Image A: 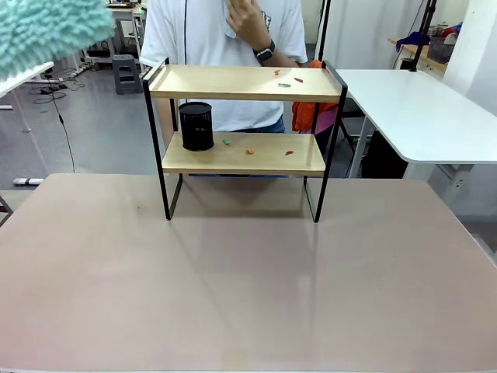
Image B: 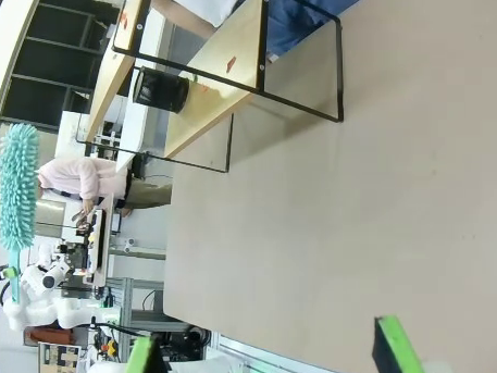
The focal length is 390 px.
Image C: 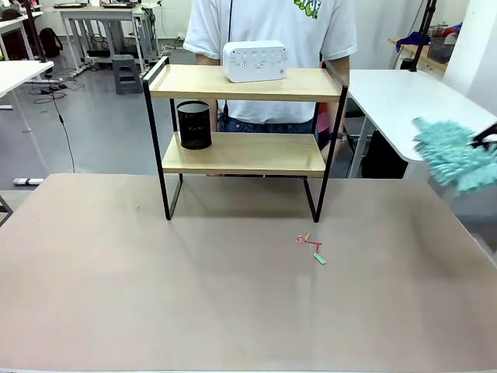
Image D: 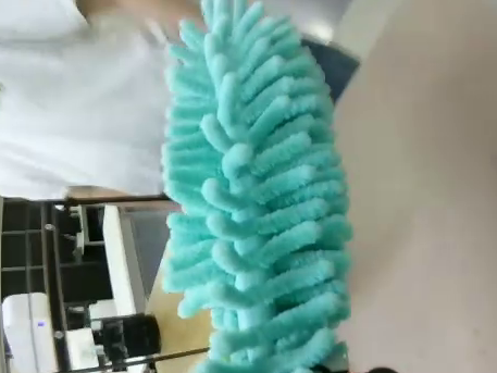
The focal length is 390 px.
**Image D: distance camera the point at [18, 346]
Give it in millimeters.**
435 millimetres

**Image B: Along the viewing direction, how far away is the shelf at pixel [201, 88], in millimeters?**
732 millimetres

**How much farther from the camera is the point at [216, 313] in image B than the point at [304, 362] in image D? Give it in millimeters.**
774 millimetres

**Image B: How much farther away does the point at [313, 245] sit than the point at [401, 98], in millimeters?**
116 millimetres

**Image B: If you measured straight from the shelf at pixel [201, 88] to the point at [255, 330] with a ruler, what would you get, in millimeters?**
478 millimetres

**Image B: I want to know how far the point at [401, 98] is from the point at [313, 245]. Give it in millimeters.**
268 millimetres

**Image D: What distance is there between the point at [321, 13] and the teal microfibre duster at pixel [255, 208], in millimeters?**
1909 millimetres

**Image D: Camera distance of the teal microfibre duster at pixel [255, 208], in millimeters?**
116 millimetres

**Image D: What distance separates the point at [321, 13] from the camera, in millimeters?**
1783 millimetres

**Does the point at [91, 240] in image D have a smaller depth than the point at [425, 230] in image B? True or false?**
false

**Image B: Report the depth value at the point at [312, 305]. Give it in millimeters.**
591 millimetres

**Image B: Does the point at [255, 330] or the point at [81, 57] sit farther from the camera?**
the point at [81, 57]

